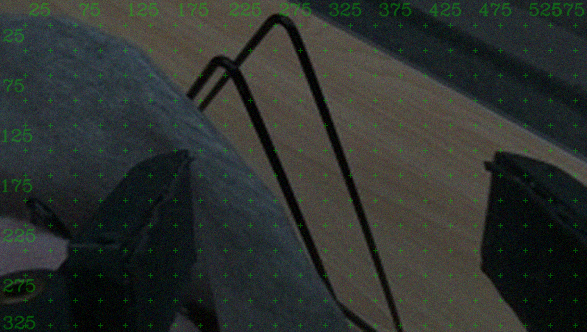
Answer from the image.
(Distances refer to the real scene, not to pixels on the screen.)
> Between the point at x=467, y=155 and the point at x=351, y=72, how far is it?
0.109 meters
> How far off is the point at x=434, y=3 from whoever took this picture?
1.400 meters
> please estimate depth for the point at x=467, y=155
0.362 meters
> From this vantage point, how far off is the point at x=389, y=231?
0.323 meters
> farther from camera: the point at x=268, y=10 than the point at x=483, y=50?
no
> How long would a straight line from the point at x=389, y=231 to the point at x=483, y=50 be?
1.120 meters
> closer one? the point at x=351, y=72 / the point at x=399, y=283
the point at x=399, y=283
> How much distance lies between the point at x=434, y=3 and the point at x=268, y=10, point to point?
1.092 meters
